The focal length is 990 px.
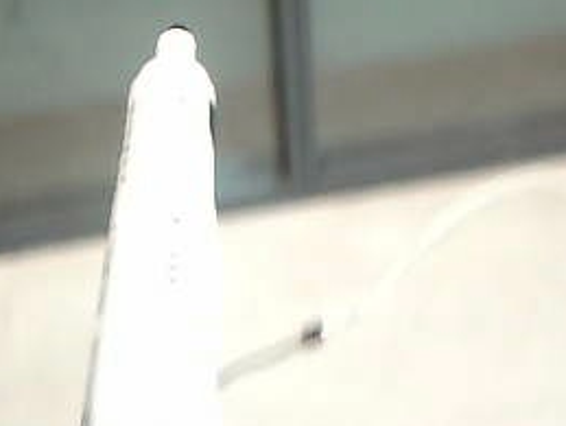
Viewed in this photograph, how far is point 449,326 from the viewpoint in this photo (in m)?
1.637

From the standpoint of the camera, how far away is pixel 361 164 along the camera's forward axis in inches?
71.36

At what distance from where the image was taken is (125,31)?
61.25 inches

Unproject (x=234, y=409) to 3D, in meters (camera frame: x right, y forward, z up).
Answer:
(-0.072, 1.487, -0.290)

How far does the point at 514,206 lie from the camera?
194.1cm

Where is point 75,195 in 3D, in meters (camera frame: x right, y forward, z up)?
(-0.359, 1.703, 0.030)

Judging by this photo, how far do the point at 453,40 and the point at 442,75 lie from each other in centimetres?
6.5

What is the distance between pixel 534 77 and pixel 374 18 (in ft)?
1.100

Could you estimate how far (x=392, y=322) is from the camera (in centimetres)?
165.2

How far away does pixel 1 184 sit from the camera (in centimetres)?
166.4

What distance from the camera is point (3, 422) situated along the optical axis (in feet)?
4.819

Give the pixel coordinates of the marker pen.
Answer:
(156,352)

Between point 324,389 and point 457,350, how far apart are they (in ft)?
0.750

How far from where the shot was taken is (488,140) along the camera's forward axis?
1.855m

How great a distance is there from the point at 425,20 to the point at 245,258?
532 millimetres
